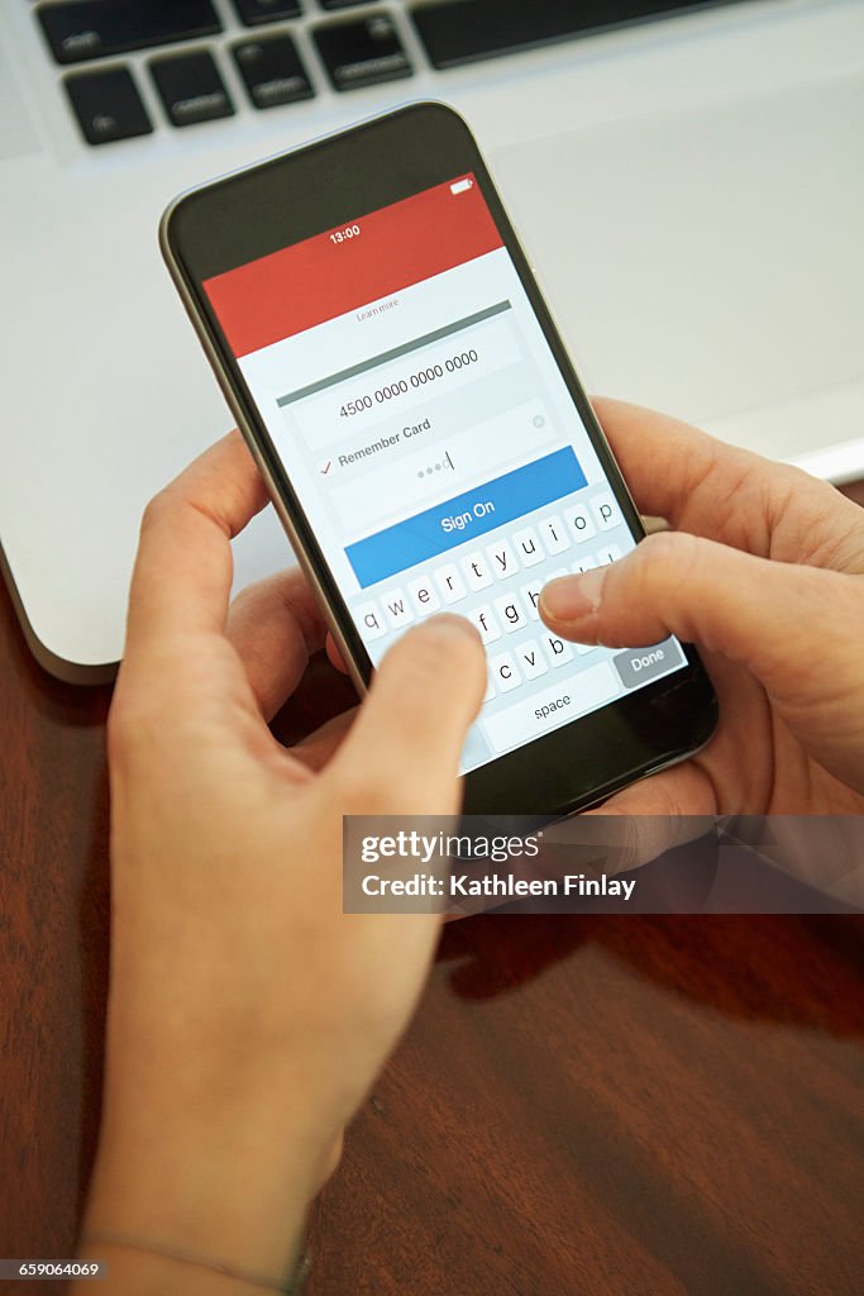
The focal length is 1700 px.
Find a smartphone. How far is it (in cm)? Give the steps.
Pixel: (430, 439)
Opposite edges: (285, 155), (611, 787)
Span in the image = √((611 - 285)² + (787 - 155)²) = 711 px
True span ≈ 12.2 cm
Distance from the camera = focal length · true span / span in the image = 1700 · 12.2 / 711 = 29.2 cm
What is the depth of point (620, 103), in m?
0.351
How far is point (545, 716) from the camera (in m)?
0.294
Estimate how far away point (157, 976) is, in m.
0.239
